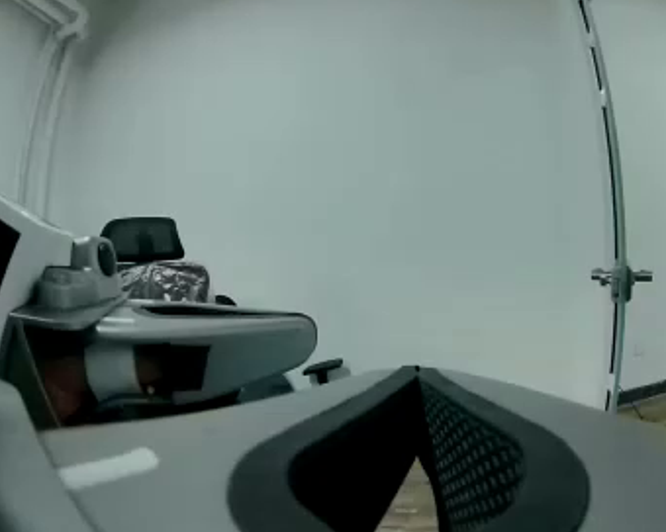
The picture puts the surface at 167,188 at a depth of 1616 millimeters.
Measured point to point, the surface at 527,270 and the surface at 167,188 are 1903 millimeters apart.
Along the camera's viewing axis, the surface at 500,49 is 1016 millimeters out.
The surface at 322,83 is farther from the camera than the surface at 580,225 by 319 millimeters.
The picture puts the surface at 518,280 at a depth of 1115 millimeters.
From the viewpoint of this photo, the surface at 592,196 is 889 millimeters away.
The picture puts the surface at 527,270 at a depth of 1095 millimeters.
